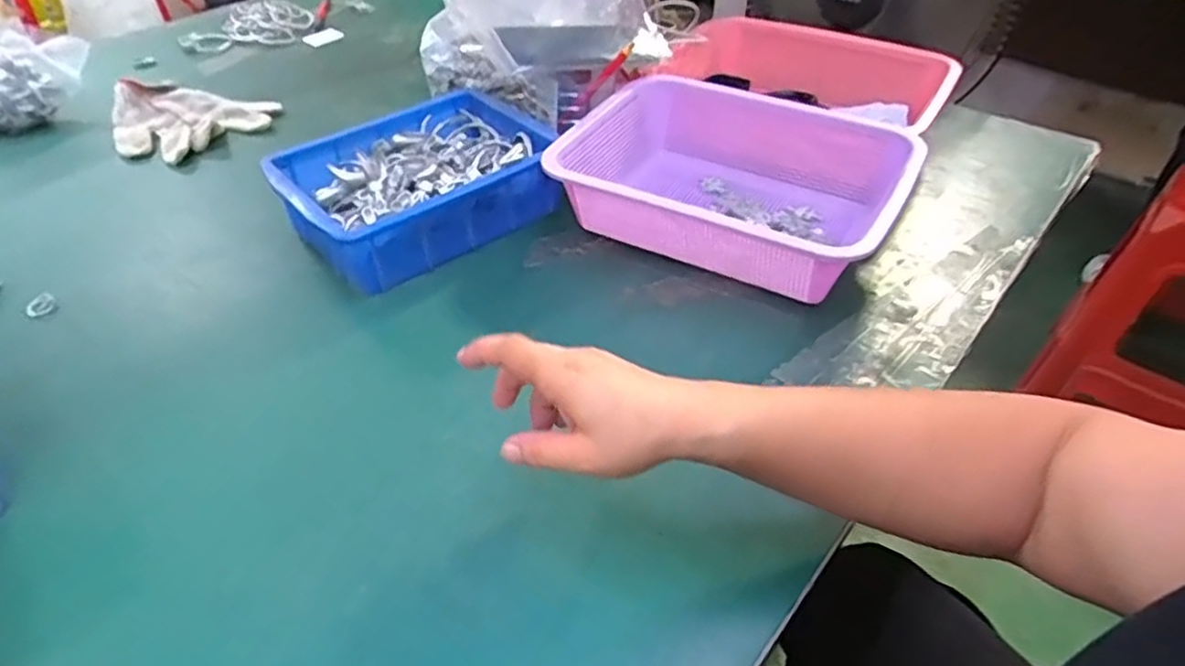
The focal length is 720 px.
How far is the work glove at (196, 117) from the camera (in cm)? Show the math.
Edge pixels: (114, 86), (280, 113)
Physical span ≈ 20.2 cm
Span in pixels = sqrt((280 - 114)^2 + (113 - 86)^2) = 168 px
Depth = focal length * physical span / span in pixels = 720 * 20.2 / 168 = 86.6 cm
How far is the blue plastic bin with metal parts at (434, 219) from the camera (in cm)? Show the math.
Edge pixels: (292, 227), (556, 137)
Physical span ≈ 27.7 cm
Span in pixels = sqrt((556 - 292)^2 + (227 - 137)^2) = 279 px
Depth = focal length * physical span / span in pixels = 720 * 27.7 / 279 = 71.5 cm
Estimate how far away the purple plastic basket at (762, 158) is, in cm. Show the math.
Edge pixels: (567, 131), (886, 236)
Physical span ≈ 32.6 cm
Span in pixels = sqrt((886 - 567)^2 + (236 - 131)^2) = 336 px
Depth = focal length * physical span / span in pixels = 720 * 32.6 / 336 = 69.9 cm
